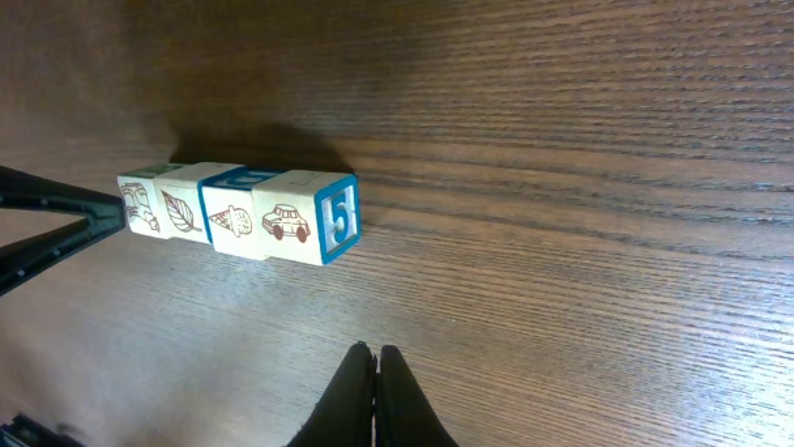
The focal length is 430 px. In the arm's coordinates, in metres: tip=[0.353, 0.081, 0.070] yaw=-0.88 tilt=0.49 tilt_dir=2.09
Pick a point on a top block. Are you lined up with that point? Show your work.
Top block: pixel (307, 216)
Spot straight below the gripper: (470, 239)
Gap right in the image ≈ -0.052 m
Gap up in the image ≈ 0.011 m
Image right, in the arm's axes = (cos(yaw), sin(yaw)) = (cos(-0.88), sin(-0.88)) = (0.637, -0.771)
Image up, in the arm's axes = (-sin(yaw), cos(yaw)) = (0.771, 0.637)
Move = gap right × image right + gap up × image up = -0.052 × (0.637, -0.771) + 0.011 × (0.771, 0.637) = (-0.025, 0.047) m
New position = tip + move = (0.353, 0.081) + (-0.025, 0.047) = (0.328, 0.128) m
Length of the move = √((-0.025)² + 0.047²) = 0.053 m
Lined up (within 0.02 m)? 0.053 ≥ 0.02, so no
